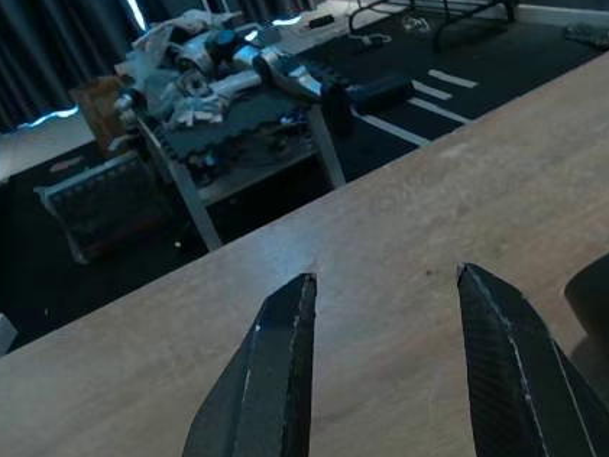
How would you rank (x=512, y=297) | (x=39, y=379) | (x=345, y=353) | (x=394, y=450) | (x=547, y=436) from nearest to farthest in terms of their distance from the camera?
(x=547, y=436), (x=512, y=297), (x=394, y=450), (x=345, y=353), (x=39, y=379)

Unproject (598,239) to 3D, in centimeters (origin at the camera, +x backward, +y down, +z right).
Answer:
(-37.9, 0.7, 19.4)

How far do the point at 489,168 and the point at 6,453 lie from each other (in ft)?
1.37

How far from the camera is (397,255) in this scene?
17.34 inches

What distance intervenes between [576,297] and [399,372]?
110mm

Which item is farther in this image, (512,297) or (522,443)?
(512,297)

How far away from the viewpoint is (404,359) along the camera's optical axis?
353 millimetres

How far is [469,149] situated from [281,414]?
0.50 m

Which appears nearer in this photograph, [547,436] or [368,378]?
[547,436]

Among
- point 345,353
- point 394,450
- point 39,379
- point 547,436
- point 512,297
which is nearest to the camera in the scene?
point 547,436

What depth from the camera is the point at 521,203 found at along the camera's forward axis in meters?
0.44

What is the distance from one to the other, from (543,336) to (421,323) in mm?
297

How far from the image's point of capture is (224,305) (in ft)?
1.50

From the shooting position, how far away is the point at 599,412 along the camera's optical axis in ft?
0.24

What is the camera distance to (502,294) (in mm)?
92

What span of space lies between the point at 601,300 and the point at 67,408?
0.35 m

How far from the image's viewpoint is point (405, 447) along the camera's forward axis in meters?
0.30

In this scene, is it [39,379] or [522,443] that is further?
[39,379]

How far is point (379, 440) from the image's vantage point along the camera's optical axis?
1.023 feet

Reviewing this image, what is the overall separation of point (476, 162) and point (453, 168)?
2.1cm

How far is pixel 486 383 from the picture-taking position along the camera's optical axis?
0.09 m

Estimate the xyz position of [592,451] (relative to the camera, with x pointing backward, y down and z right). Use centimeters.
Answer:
(-6.7, 2.6, 3.3)

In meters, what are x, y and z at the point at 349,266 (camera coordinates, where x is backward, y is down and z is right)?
(-0.447, 0.029, 0.034)
